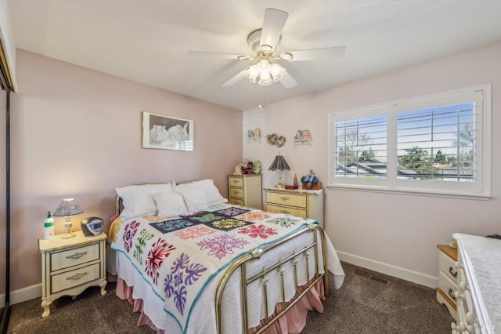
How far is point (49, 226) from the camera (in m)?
2.100
